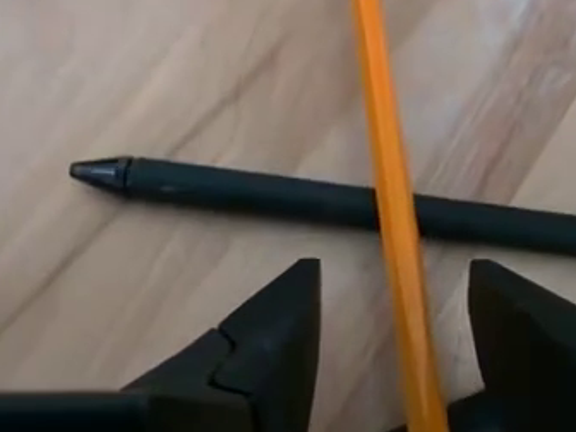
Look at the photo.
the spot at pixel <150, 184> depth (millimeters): 124
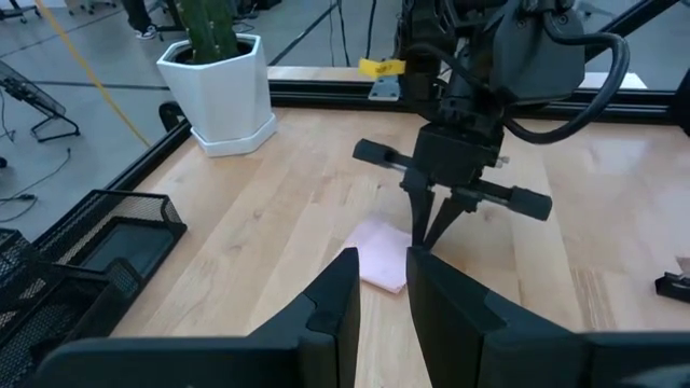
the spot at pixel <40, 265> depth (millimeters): 313
